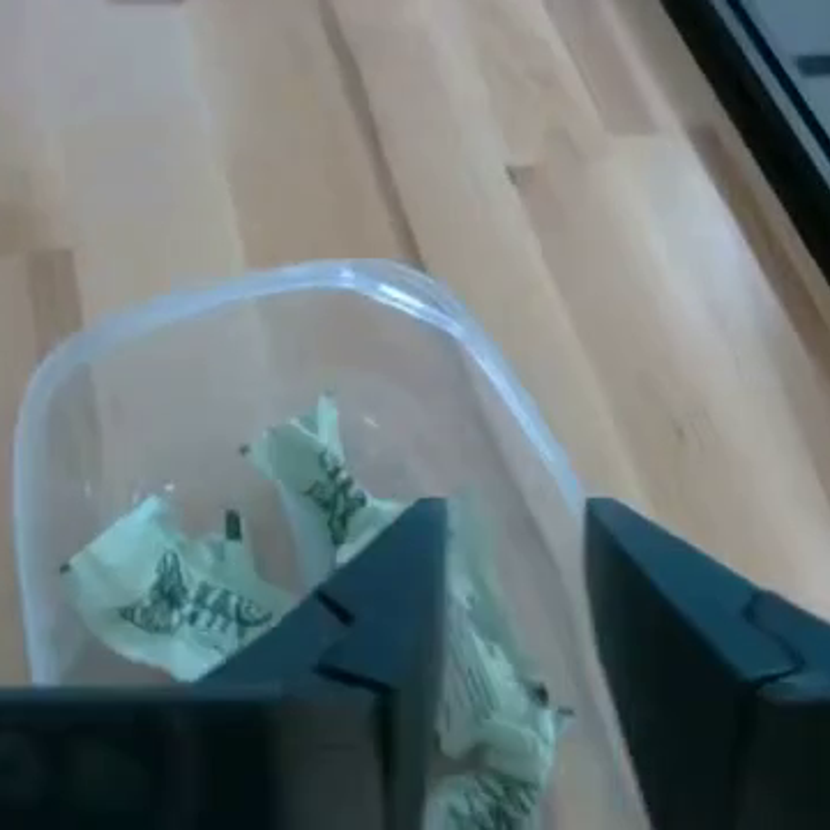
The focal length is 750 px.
In the camera image, does the green-and-white packet at column 176, row 600 fail to be on the gripper's right?
A: no
B: yes
Answer: B
Nudging the green-and-white packet at column 176, row 600 so it sits further from the image's vertical centre line means moving it which way, right or left?
A: left
B: right
Answer: A
The container at column 206, row 365 should sit in the middle of the final image. Adding canvas is not allowed, only trimming: which side, left or right?
A: right
B: left
Answer: A
Which side edge of the image, right or left, would the container at column 206, row 365 reach if pushed sideways along the longest route out?
A: left
B: right
Answer: B
